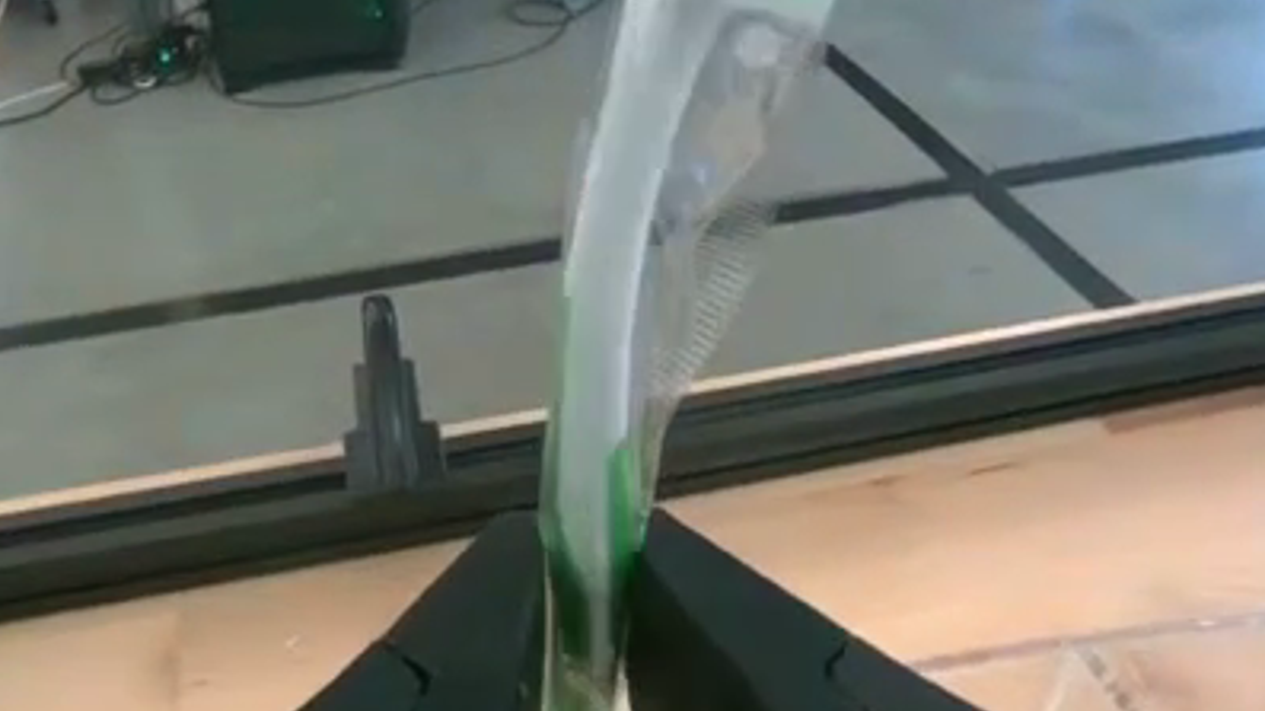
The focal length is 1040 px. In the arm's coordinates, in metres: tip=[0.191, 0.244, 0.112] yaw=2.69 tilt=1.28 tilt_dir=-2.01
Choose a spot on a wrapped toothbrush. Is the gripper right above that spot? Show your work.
Wrapped toothbrush: at (696, 167)
Going straight down, the gripper lands at: (589, 549)
Error right in the picture ≈ 0.009 m
Error up in the picture ≈ 0.003 m
Picture right, in the arm's axes = (cos(yaw), sin(yaw)) = (cos(2.69), sin(2.69)) = (-0.900, 0.436)
Picture up, in the arm's axes = (-sin(yaw), cos(yaw)) = (-0.436, -0.900)
Move = error right · picture right + error up · picture up = 0.009 · (-0.900, 0.436) + 0.003 · (-0.436, -0.900) = (-0.009, 0.001) m
New position = tip + move = (0.191, 0.244) + (-0.009, 0.001) = (0.182, 0.245) m
Distance to move = √((-0.009)² + 0.001²) = 0.009 m
Lined up (within 0.02 m)? 0.009 < 0.02, so yes
